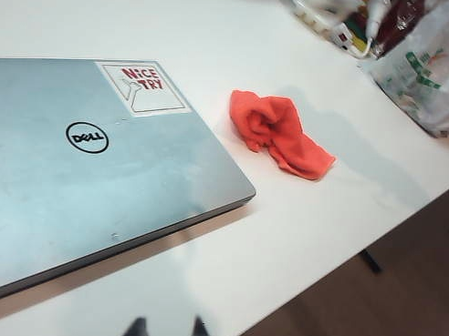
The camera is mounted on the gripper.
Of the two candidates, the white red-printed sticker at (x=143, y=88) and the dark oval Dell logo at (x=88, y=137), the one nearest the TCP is the dark oval Dell logo.
